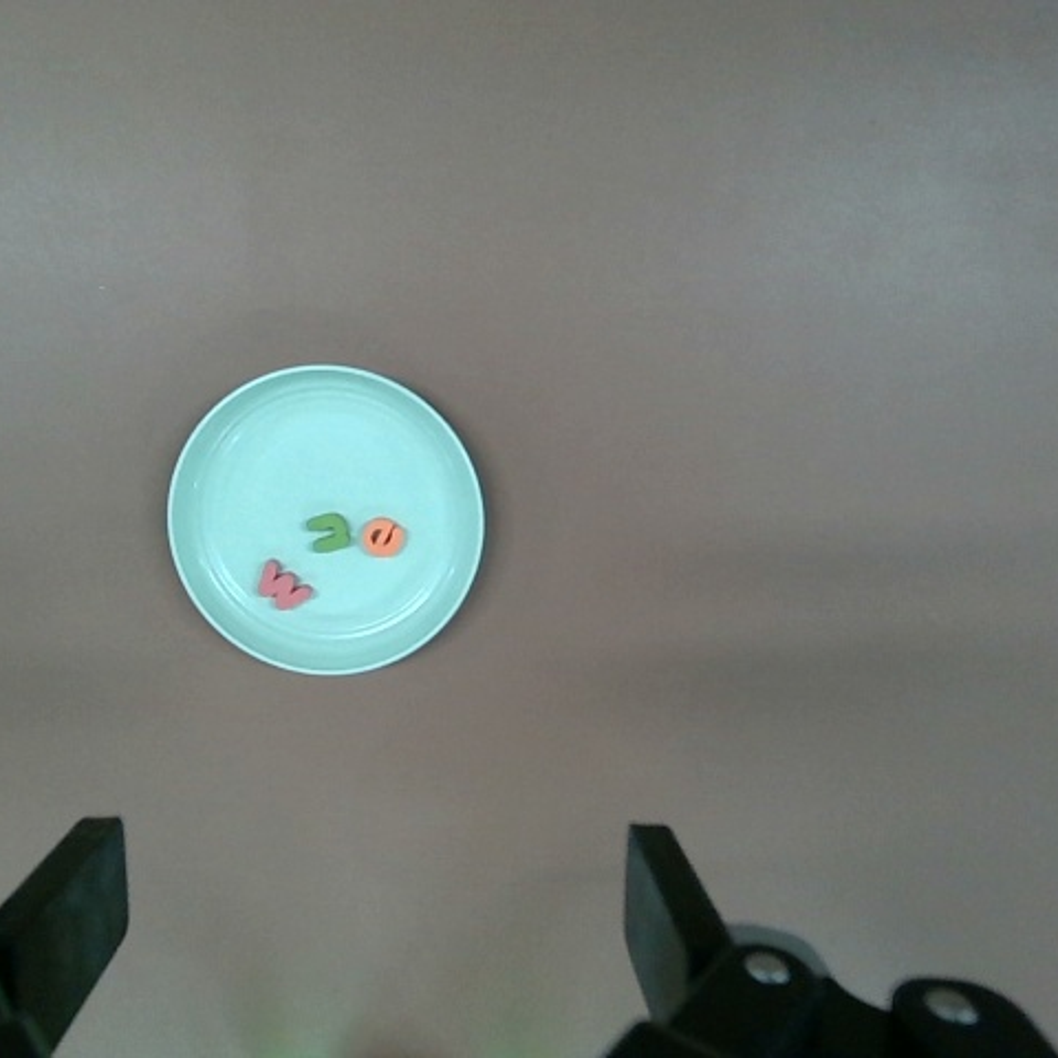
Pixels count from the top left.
Q: I'm about to grab the blue plate. How wide is it in inches?
A: 7.8
